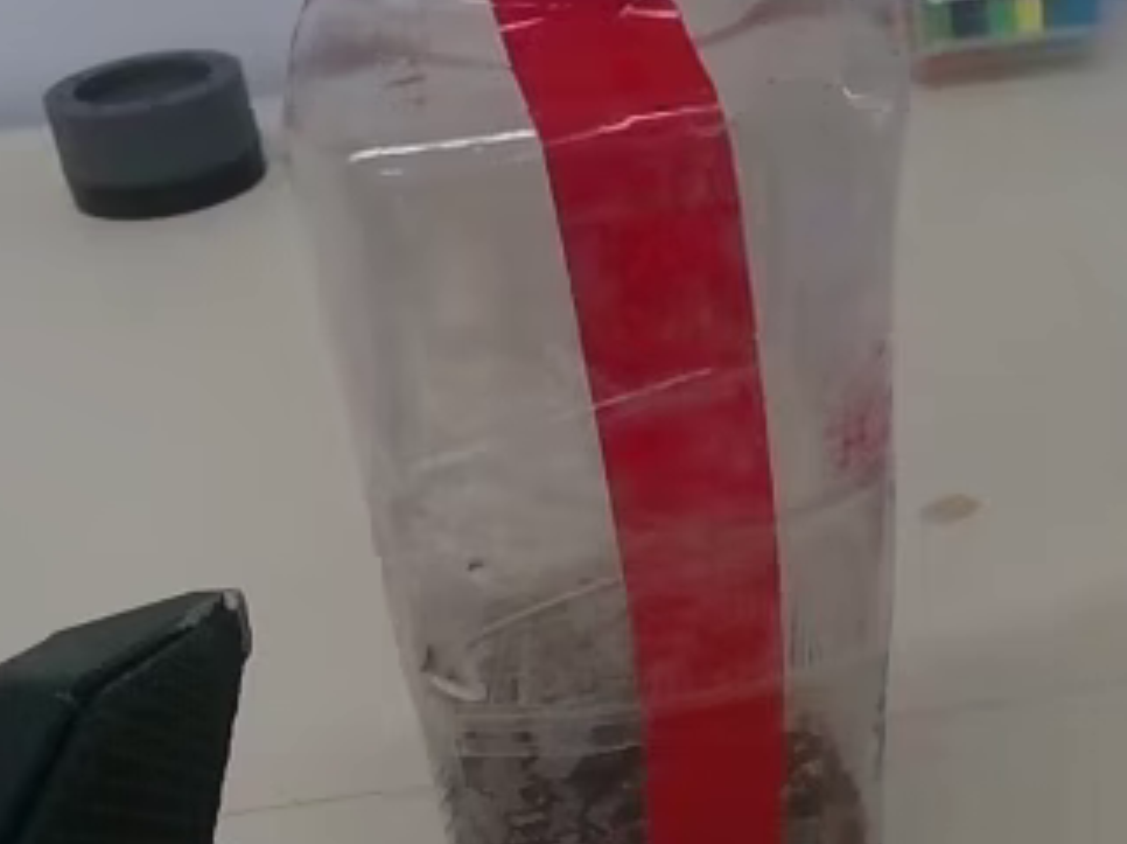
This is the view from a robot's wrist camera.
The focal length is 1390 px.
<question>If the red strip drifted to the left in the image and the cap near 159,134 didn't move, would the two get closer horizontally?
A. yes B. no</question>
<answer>A</answer>
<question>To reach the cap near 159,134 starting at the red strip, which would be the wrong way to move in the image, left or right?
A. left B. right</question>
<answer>B</answer>
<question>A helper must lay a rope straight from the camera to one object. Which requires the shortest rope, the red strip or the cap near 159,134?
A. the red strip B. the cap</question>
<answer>A</answer>
